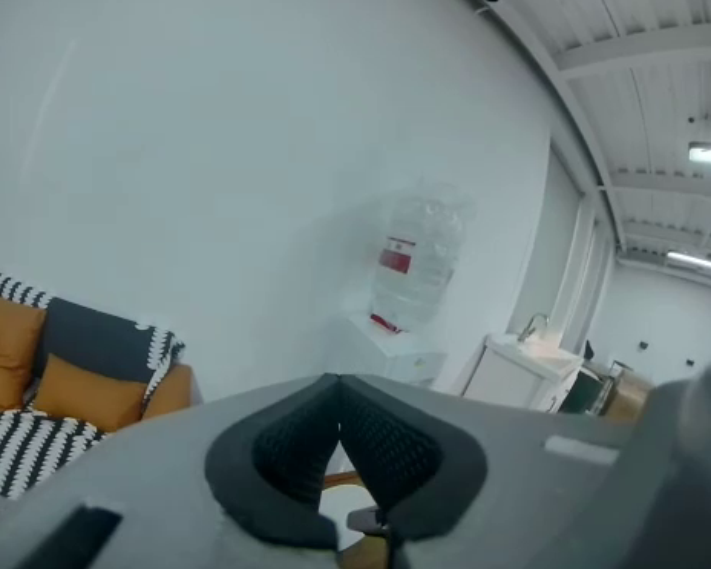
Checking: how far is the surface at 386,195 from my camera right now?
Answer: The camera is 33.2 inches from the surface at 386,195.
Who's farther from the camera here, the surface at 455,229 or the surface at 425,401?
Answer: My answer is the surface at 455,229.
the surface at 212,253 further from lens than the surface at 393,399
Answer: Yes
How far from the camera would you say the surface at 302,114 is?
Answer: The surface at 302,114 sits about 25.0 inches away.
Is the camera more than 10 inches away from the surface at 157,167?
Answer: Yes
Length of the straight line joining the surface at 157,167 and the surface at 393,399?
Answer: Around 32.8 inches.
